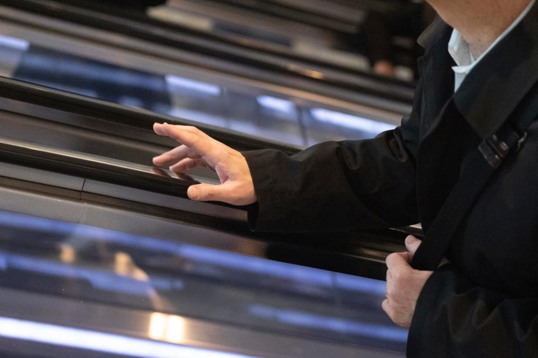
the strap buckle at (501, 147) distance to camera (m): 1.356
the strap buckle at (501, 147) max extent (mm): 70
